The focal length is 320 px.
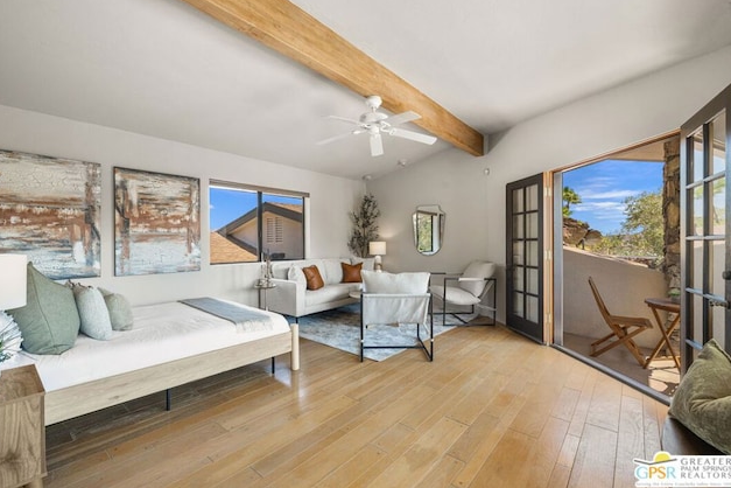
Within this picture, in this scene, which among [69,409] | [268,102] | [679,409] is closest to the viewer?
[679,409]

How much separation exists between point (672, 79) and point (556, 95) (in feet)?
3.10

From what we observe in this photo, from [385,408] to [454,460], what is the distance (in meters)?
0.67

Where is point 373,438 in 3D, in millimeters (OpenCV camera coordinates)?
(53, 1239, 2018)

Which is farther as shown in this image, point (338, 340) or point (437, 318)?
point (437, 318)

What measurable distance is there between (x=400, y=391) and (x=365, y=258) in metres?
4.02

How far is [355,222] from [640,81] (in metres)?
4.72

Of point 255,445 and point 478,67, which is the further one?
point 478,67

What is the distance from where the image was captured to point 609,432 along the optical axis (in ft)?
6.78

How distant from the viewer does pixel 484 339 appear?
4.04m

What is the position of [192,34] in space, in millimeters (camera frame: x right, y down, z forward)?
(-1329, -1613, 2438)

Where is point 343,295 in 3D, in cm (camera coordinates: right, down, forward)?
(-36, 85, 520)

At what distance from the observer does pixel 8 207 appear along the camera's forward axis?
2.98 meters

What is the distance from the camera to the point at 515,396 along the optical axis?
2546 millimetres

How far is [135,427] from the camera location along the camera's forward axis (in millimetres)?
2172

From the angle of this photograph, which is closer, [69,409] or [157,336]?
[69,409]

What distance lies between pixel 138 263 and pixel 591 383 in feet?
16.1

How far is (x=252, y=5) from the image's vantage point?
2.05 metres

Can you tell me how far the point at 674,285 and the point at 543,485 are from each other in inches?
154

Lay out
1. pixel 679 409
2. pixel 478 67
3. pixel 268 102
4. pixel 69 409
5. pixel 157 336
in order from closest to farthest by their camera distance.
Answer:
pixel 679 409 → pixel 69 409 → pixel 157 336 → pixel 478 67 → pixel 268 102

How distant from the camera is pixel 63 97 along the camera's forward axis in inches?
116

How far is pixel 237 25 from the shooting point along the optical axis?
205cm

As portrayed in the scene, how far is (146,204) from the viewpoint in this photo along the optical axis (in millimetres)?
3837
